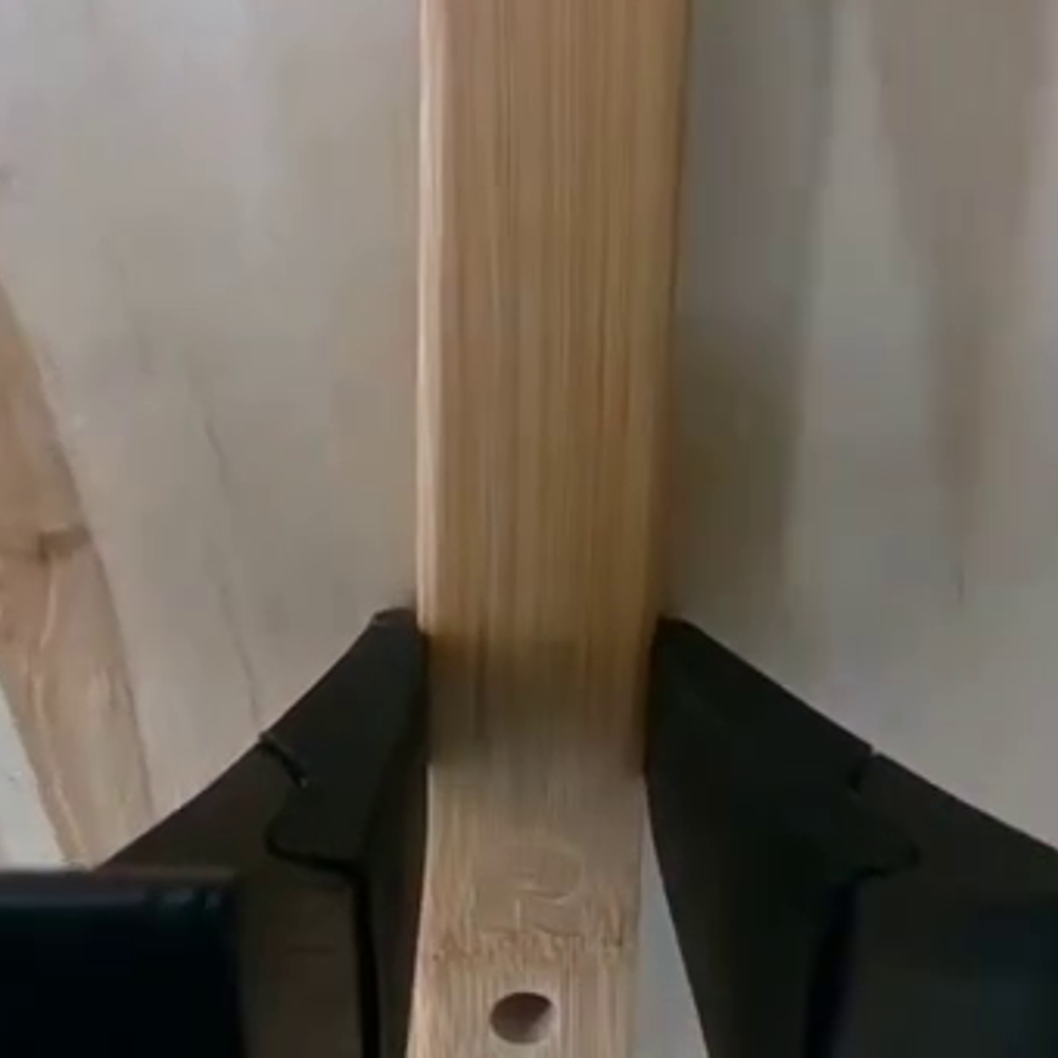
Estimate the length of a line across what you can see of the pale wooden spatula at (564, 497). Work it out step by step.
True size ≈ 1.9 cm
Edge pixels: (418, 496), (661, 499)
Size in the image = √((661 - 418)² + (499 - 496)²) = 243 px
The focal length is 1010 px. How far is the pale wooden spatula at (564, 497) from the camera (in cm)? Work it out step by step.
Depth = focal length · true size / size in the image = 1010 · 1.9 / 243 = 7.9 cm
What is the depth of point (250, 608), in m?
0.086
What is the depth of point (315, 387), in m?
0.079
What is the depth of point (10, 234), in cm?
7.8
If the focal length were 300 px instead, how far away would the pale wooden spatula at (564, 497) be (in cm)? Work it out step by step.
Depth = focal length · true size / size in the image = 300 · 1.9 / 243 = 2.3 cm
